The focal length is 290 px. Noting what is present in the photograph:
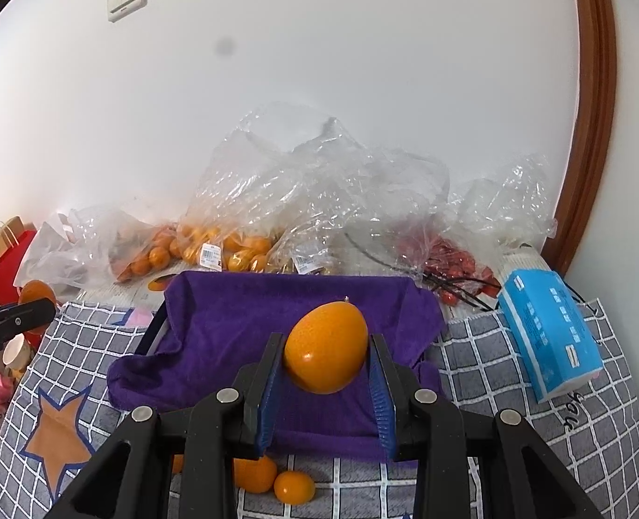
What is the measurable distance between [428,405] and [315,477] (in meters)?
0.206

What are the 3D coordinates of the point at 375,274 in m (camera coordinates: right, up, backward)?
(0.074, -0.019, -0.373)

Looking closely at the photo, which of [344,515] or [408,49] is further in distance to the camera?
[408,49]

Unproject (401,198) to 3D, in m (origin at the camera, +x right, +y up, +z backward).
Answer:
(0.086, 0.065, -0.291)

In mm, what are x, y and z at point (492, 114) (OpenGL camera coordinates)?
(269, 232, -350)

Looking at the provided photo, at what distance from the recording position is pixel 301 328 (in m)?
0.110

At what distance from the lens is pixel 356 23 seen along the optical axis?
0.977 ft

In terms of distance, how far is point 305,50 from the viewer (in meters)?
0.330

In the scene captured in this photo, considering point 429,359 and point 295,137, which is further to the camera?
point 295,137

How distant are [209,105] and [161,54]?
136 mm

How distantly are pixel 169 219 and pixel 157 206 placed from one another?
3.8 centimetres

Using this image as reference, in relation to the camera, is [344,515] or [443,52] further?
[443,52]

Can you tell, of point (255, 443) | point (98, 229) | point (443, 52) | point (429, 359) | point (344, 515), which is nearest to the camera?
point (255, 443)

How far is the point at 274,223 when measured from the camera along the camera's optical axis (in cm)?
42.4

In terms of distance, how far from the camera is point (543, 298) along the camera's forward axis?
0.815 ft

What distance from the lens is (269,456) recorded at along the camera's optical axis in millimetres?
219

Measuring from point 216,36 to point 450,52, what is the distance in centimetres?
34.4

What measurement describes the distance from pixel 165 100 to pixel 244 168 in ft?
0.671

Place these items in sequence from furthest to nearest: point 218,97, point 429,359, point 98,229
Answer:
1. point 218,97
2. point 98,229
3. point 429,359

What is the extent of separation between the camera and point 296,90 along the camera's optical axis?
36.9 centimetres

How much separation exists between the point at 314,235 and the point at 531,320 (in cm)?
28.6

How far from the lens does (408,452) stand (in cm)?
5.9

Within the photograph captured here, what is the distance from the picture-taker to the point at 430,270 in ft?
1.207
